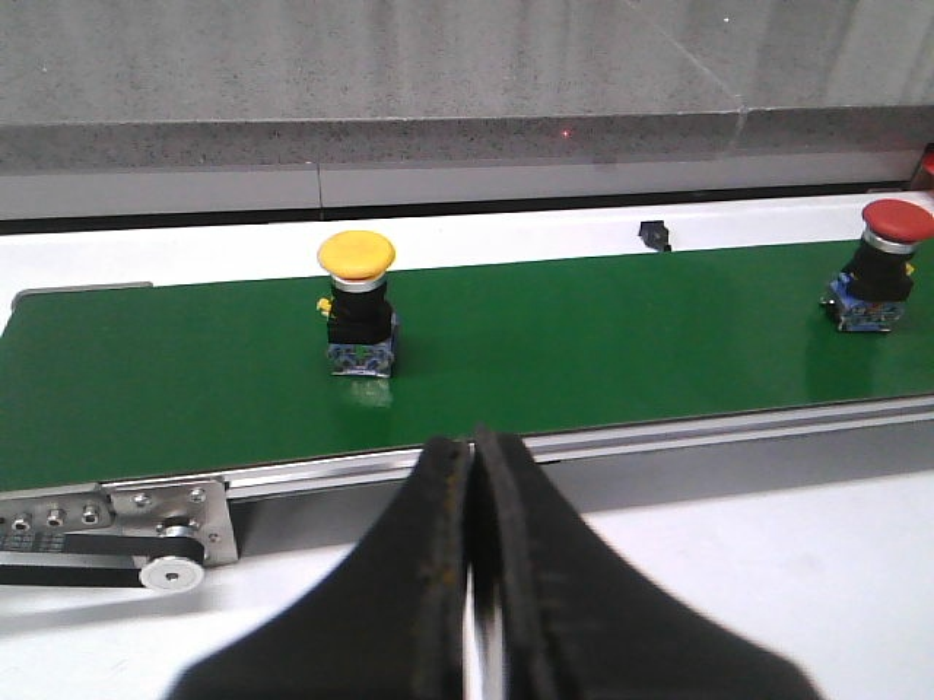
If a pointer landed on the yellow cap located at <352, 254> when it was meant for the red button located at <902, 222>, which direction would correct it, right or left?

right

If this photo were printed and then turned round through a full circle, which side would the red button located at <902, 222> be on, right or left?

right

